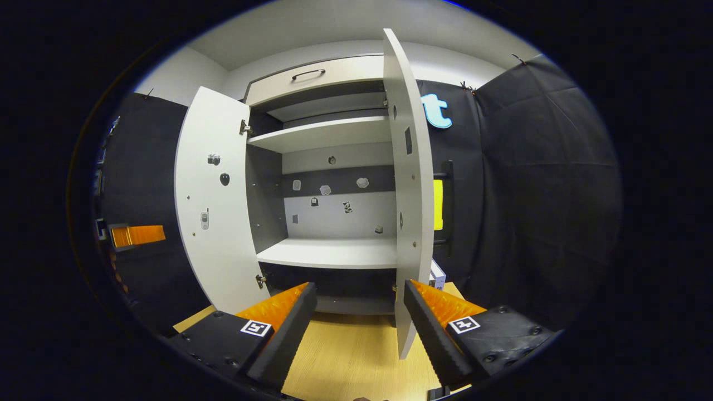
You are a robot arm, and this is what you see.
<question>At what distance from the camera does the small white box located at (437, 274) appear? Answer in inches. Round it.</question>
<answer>Depth: 19 in.</answer>
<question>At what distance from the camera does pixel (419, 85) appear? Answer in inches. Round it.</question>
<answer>Depth: 26 in.</answer>
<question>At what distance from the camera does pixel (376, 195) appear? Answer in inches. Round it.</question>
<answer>Depth: 28 in.</answer>
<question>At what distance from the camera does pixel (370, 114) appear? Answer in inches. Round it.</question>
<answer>Depth: 27 in.</answer>
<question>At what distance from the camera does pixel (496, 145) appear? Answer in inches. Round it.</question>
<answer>Depth: 24 in.</answer>
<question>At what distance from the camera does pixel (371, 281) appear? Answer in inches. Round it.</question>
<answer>Depth: 27 in.</answer>
